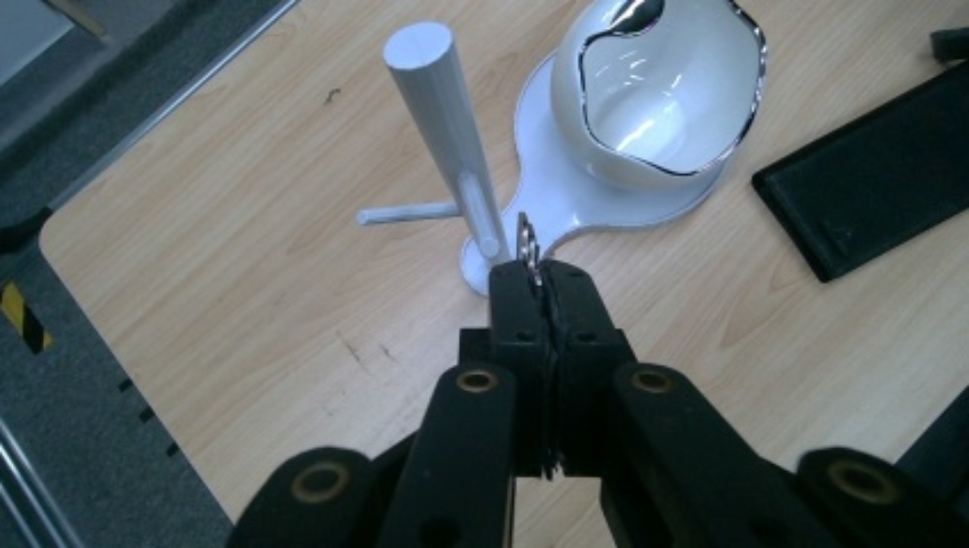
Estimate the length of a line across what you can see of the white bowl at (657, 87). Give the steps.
Real span ≈ 13.5 cm
Edge pixels: (551, 94), (759, 94)
Span in the image = 759 - 551 = 208 px
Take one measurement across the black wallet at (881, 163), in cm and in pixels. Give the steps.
Real span ≈ 9.0 cm
Edge pixels: (858, 120), (918, 231)
Span in the image = sqrt((918 - 858)^2 + (231 - 120)^2) = 126 px
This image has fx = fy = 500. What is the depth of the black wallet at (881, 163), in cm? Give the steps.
Depth = focal length * real span / span in the image = 500 * 9.0 / 126 = 35.7 cm
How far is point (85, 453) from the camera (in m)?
1.029
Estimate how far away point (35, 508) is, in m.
1.017
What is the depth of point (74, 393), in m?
1.058
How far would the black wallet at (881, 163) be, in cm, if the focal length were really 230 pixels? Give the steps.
Depth = focal length * real span / span in the image = 230 * 9.0 / 126 = 16.4 cm
